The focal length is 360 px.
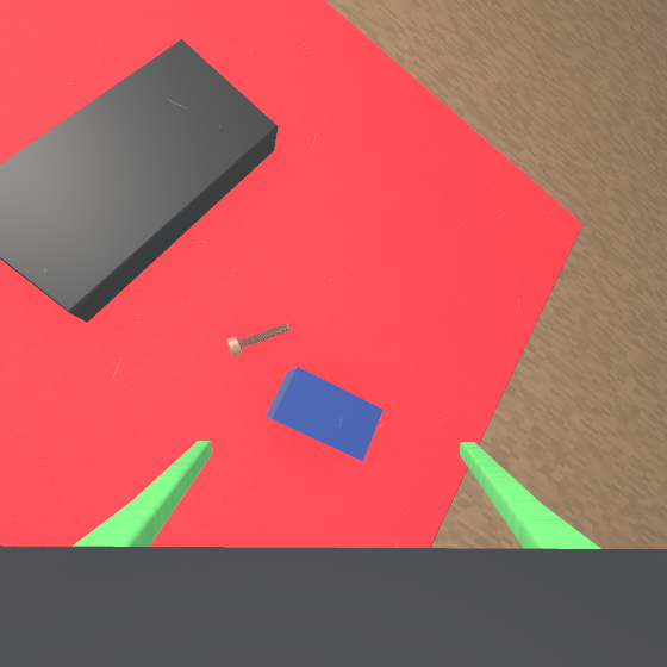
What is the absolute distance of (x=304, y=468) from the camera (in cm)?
22.7

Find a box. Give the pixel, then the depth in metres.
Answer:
[126,178], 0.203 metres

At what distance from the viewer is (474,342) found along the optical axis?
0.277 m

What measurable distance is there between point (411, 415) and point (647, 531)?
167.2cm

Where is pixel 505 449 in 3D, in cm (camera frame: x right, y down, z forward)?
(58.4, 39.4, 122.2)

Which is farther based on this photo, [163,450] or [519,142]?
[519,142]

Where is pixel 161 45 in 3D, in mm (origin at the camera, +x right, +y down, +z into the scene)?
(-120, -200, 250)

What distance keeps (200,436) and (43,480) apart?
0.262 feet

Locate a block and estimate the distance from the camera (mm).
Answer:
(325,412), 197 mm

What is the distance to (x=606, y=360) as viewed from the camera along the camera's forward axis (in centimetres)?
141.2

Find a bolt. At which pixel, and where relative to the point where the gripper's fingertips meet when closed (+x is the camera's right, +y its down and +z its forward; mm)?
(254, 338), offset (-50, -38, 95)

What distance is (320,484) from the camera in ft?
0.749

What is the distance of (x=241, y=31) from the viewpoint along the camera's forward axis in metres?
0.269

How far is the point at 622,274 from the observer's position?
1517 millimetres

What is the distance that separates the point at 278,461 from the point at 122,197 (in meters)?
0.178

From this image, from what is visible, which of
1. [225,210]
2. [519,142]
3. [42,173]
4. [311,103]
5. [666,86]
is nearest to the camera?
[42,173]

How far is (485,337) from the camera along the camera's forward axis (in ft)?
0.921

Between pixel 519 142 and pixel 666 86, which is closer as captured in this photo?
pixel 519 142

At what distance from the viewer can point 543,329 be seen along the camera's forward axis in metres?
1.354

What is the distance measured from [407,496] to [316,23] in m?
0.367
